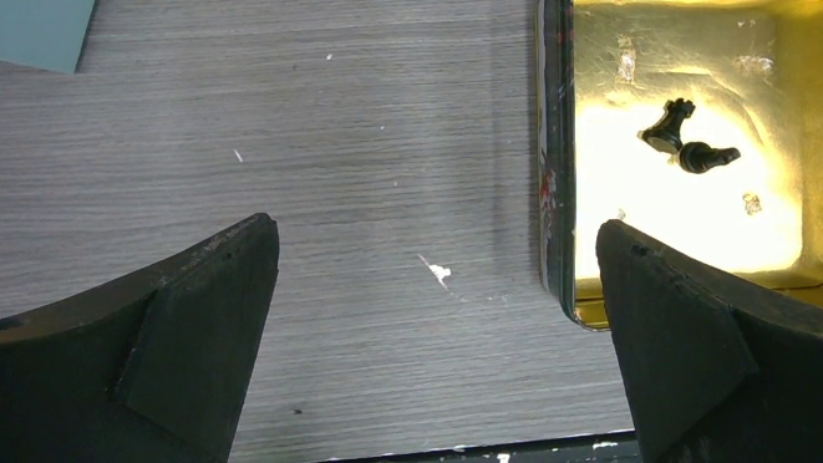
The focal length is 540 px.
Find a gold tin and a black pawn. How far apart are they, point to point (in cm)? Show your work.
Gold tin: pixel (780, 39), depth ≈ 29.4 cm
Black pawn: pixel (663, 138), depth ≈ 28.3 cm
Gap across the image ≈ 9.0 cm
Depth gap = 29.4 − 28.3 = 1.1 cm
Total distance = √(gap across the image² + depth gap²) = √(9.0² + 1.1²) = 9.1 cm
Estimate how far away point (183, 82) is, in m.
0.274
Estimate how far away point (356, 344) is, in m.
0.287
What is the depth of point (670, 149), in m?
0.287
